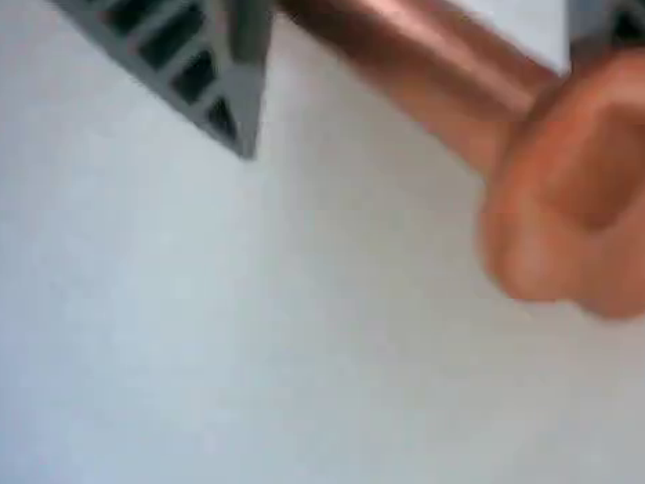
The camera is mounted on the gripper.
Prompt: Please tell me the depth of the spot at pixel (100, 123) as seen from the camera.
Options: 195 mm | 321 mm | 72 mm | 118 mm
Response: 118 mm

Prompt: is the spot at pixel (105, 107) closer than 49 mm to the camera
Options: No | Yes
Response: No

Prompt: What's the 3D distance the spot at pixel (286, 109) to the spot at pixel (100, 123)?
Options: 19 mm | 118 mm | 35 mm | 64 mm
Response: 35 mm

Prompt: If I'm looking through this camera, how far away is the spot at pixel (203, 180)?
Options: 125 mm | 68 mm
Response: 125 mm

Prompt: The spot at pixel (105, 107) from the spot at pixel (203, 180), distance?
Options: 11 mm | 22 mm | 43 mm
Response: 22 mm

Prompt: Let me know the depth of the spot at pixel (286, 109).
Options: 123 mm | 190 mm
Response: 123 mm

